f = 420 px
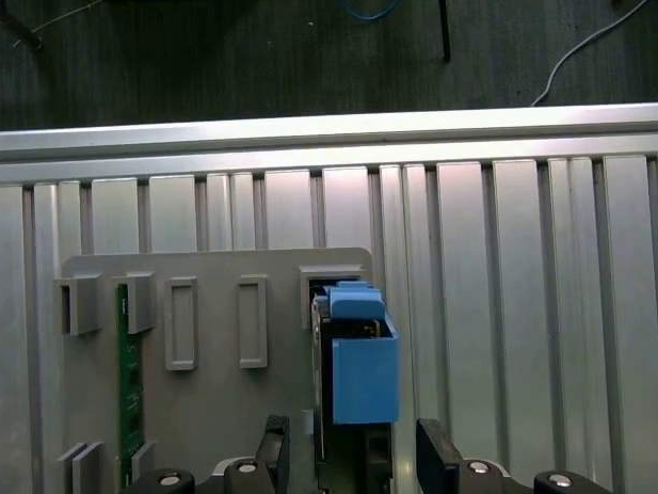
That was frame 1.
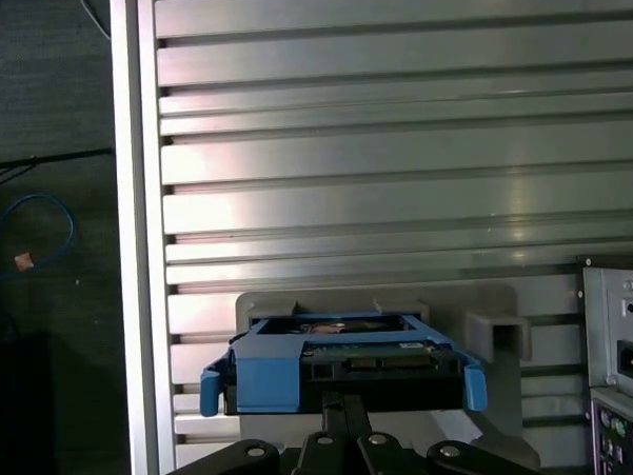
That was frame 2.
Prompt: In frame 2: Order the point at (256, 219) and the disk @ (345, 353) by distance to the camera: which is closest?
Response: disk @ (345, 353)

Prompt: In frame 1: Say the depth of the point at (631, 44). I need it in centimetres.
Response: 117.1

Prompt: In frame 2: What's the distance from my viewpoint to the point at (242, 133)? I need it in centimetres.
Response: 33.4

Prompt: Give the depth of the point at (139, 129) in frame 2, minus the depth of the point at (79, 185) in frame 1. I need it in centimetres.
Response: 5.3

